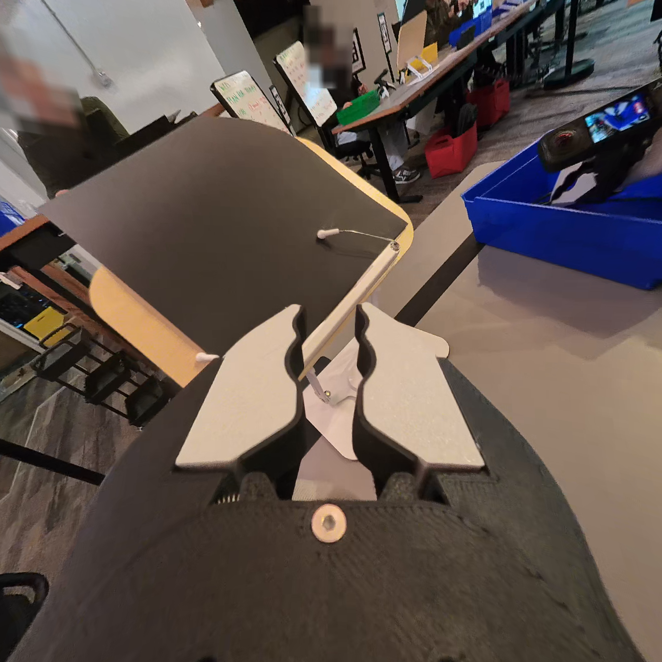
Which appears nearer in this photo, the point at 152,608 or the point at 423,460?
the point at 152,608

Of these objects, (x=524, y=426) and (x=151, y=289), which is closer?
(x=151, y=289)

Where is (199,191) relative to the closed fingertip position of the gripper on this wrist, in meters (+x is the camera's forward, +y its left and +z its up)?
(0.208, 0.166, 0.166)

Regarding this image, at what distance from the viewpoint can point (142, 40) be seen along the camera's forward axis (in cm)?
313.2

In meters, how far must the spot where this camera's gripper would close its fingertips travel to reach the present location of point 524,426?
0.293

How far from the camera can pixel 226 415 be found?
73mm

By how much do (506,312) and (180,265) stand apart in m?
0.440

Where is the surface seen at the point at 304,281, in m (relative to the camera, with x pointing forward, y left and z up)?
(0.315, 0.030, 0.056)

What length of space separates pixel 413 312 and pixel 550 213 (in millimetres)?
229

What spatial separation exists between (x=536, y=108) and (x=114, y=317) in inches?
148.51

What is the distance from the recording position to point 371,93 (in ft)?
6.756

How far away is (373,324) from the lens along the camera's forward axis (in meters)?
0.110

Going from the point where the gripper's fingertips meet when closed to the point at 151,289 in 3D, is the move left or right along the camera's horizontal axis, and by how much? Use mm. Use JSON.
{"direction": "left", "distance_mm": 185}

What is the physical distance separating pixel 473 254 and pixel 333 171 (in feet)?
1.035

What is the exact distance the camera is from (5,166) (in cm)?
251.8

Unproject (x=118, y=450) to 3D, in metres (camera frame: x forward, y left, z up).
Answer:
(1.889, 1.446, -0.813)

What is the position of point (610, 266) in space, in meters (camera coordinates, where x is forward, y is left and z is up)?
(0.357, -0.359, 0.083)

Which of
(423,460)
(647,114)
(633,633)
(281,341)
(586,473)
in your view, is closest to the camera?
(423,460)

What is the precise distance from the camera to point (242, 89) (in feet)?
3.913

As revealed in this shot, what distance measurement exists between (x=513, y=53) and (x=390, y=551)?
4640mm

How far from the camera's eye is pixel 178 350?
0.272 m

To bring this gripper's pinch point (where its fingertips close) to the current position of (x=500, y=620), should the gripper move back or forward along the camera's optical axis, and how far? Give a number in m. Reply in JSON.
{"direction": "back", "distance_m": 0.103}

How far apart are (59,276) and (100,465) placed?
1.304 meters

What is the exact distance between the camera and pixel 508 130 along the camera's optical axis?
2.546 m

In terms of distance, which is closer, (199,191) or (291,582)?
(291,582)

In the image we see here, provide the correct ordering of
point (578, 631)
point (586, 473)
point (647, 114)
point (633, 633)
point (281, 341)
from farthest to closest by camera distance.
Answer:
point (647, 114), point (586, 473), point (633, 633), point (281, 341), point (578, 631)

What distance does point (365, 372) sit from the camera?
3.93 inches
